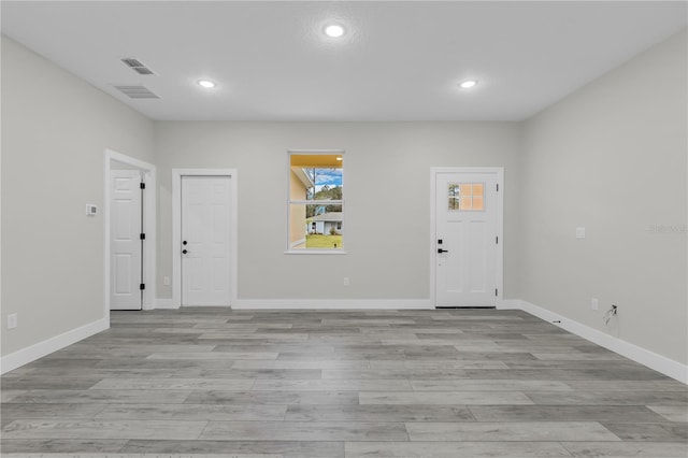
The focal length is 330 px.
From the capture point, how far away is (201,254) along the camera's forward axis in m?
4.95

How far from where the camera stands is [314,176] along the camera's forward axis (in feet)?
16.7

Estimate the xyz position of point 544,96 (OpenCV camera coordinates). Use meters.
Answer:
(2.41, -1.60, 3.93)

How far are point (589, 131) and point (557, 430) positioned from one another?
10.3 ft

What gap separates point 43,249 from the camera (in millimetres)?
3043

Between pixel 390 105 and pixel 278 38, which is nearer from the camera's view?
pixel 278 38

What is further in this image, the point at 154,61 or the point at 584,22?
the point at 154,61

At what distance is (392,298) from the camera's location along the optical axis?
16.1ft

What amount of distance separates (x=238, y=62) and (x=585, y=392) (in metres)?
4.00

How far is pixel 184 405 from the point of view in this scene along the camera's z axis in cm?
218

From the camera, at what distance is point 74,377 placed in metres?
2.58

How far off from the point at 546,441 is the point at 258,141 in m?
4.63

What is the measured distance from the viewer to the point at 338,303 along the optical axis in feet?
16.0

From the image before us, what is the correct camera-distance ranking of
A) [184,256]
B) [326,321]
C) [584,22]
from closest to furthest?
[584,22] → [326,321] → [184,256]

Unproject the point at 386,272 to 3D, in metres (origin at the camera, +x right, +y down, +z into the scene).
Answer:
(0.64, 0.65, 4.91)

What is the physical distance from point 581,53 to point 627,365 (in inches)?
110

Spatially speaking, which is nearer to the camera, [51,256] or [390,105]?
[51,256]

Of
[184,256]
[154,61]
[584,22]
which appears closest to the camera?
[584,22]

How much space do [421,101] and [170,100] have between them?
10.3 ft

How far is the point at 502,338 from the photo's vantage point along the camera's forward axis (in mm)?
3566

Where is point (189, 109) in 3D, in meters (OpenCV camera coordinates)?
(-2.06, -1.60, 4.36)

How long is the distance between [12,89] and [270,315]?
11.3ft

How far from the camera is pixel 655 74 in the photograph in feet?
9.25
